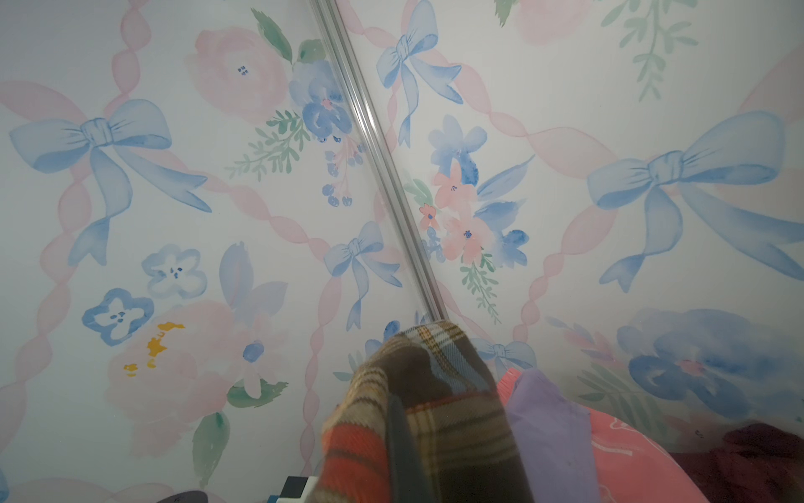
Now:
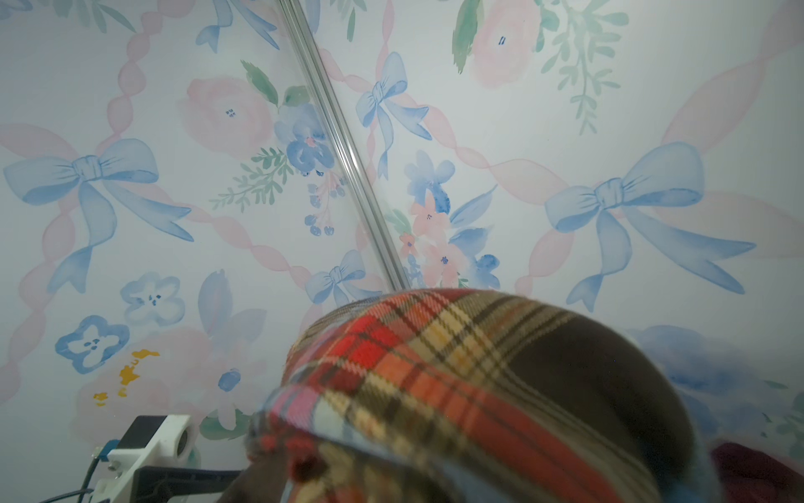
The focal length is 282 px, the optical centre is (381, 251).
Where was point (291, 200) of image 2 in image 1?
[308, 168]
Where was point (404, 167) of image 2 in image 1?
[428, 133]
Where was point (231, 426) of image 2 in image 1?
[256, 395]
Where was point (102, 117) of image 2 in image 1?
[107, 75]
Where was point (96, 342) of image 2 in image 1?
[121, 315]
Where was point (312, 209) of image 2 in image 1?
[330, 178]
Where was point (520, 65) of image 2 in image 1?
[576, 15]
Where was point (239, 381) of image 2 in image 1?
[263, 352]
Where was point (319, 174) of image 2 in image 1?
[336, 140]
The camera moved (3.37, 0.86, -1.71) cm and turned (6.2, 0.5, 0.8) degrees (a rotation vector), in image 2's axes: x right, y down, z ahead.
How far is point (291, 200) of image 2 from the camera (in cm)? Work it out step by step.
Same point in image 1: (308, 168)
Lens distortion: small
With the camera's turn undone = (308, 168) rotated by (-6.2, -0.5, -0.8) degrees = (306, 201)
Shift in x = 306 − 291 = 15 px
Pixels from centre = 306 − 381 = -75 px
Depth = (focal length × move right − pixels from centre × move ahead) ÷ shift = (282 × 3.37 − (-75) × (-1.71)) ÷ 15 = (950.34 − 128.25) ÷ 15 = 822.09 ÷ 15 = 54.8 cm
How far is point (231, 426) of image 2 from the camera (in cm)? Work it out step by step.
Same point in image 1: (256, 395)
Lens distortion: small, but non-square pixels can throw off triangulation
Depth by eye ≈ 42.4 cm
